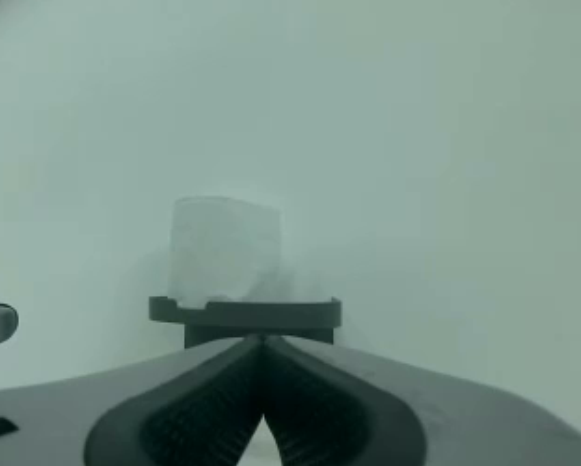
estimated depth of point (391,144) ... 14 inches.
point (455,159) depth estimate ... 13 inches.
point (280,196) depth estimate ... 14 inches.
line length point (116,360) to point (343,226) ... 13 inches.
